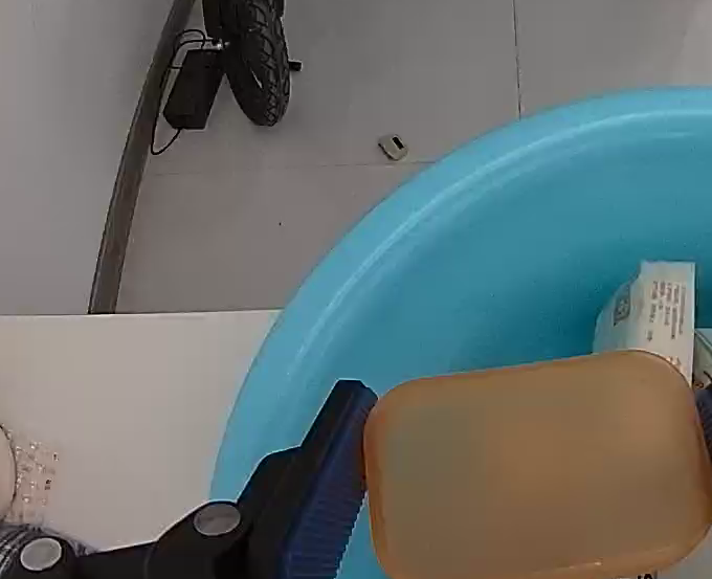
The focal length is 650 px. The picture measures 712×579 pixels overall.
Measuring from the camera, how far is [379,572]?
0.730 feet

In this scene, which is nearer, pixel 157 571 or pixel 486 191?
pixel 157 571

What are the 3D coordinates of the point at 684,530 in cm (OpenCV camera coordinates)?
(5.0, 4.1, 8.9)

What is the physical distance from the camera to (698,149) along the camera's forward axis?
0.183 meters

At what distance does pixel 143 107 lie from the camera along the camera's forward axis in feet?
4.270

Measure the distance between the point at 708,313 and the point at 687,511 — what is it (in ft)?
0.530

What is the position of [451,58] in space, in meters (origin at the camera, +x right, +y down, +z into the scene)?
(0.182, -0.470, 1.241)

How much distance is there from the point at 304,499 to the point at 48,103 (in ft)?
3.624

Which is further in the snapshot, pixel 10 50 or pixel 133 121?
pixel 133 121

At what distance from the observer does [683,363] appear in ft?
0.627

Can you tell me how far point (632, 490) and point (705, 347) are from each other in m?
0.132

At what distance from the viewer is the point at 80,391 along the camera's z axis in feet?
1.059

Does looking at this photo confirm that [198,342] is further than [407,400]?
Yes

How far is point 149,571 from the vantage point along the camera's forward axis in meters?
0.077

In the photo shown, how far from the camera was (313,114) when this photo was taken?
49.36 inches

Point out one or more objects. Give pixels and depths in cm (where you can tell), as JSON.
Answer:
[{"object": "blue basin", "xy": [317, 382]}, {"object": "white carton", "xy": [655, 312], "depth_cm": 20.1}, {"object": "flat amber soap-shaped case", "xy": [538, 476], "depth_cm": 9.9}]

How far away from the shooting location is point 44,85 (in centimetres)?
97.6

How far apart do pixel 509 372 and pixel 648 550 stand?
3.9 centimetres
